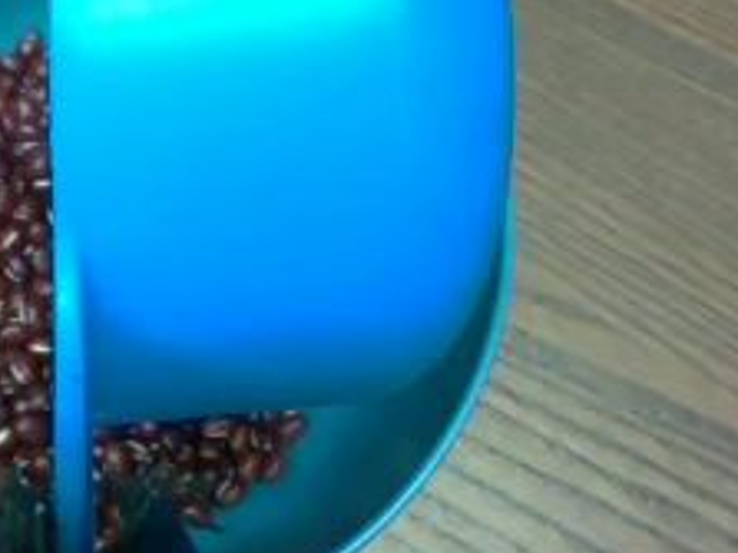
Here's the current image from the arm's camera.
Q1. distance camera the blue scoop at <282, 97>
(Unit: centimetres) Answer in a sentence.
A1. The distance from the camera to the blue scoop at <282, 97> is 10.0cm.

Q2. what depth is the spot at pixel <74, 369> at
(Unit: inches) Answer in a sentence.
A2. The camera sees the spot at pixel <74, 369> at a depth of 3.7in.

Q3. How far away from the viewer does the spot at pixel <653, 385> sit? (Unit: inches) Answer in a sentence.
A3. The z-distance from the camera to the spot at pixel <653, 385> is 12.6in.

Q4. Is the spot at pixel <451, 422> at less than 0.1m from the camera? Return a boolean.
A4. False

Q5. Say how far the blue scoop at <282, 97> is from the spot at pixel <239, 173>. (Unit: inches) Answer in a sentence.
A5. Measured in 3D, the distance from the blue scoop at <282, 97> to the spot at pixel <239, 173> is 0.3in.

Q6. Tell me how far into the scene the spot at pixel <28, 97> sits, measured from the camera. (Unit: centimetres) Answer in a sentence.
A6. The spot at pixel <28, 97> is at a depth of 25.4cm.

